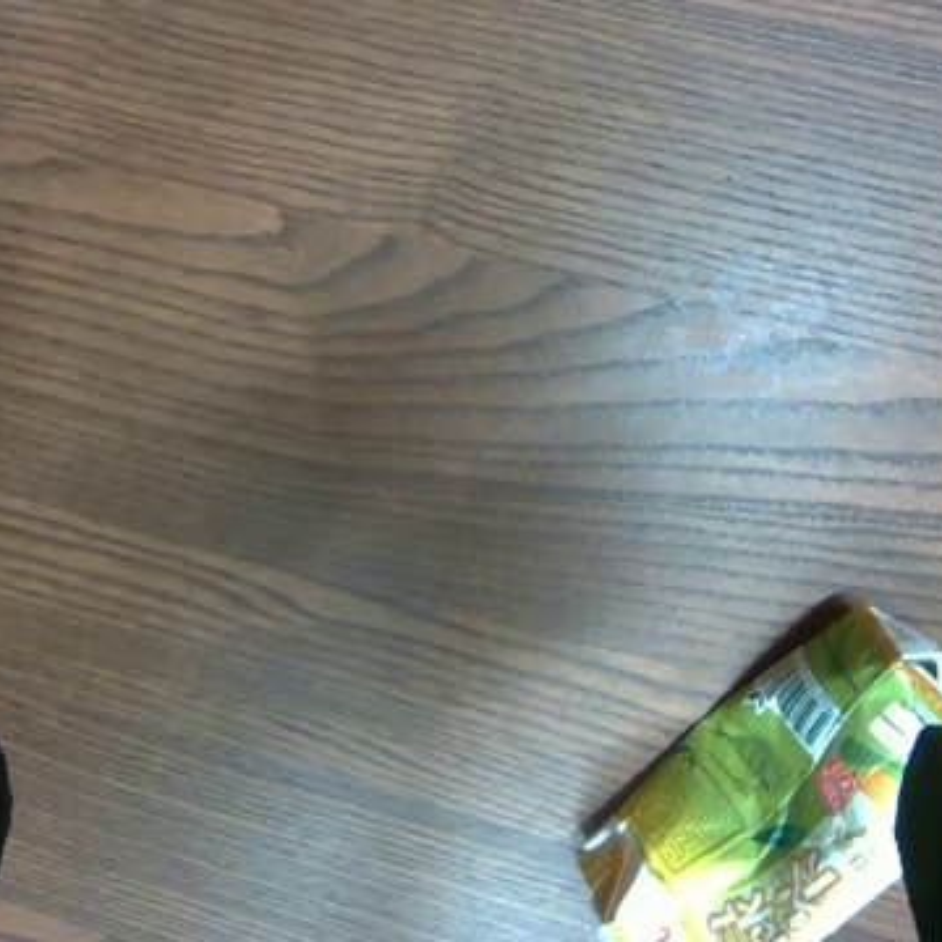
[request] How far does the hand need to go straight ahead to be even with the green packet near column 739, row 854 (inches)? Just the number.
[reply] 4.3
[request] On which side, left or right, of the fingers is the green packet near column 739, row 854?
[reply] right
